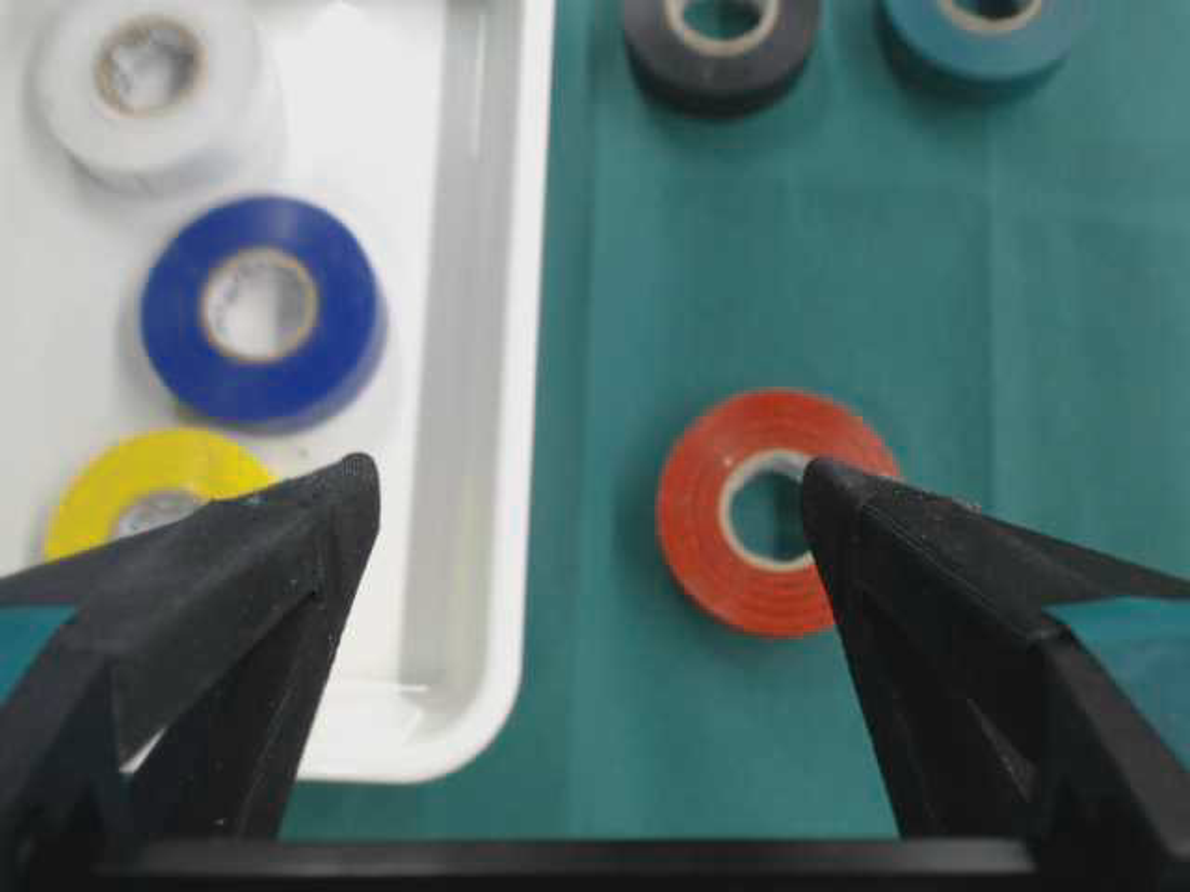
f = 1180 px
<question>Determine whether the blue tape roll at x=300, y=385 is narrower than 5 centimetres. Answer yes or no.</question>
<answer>No.</answer>
